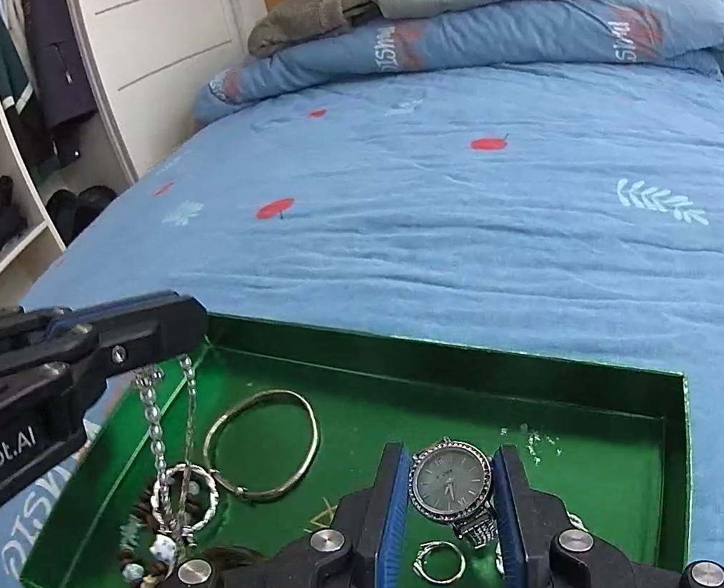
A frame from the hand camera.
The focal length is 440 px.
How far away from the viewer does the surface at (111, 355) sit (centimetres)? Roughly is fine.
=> 11 cm.
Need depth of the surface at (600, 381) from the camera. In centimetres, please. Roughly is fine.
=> 17 cm.
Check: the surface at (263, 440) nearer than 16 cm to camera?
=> No.
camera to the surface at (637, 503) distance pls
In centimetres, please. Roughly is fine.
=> 14 cm.
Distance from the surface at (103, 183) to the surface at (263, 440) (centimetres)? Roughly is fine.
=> 155 cm.
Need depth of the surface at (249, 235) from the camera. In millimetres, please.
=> 442 mm.
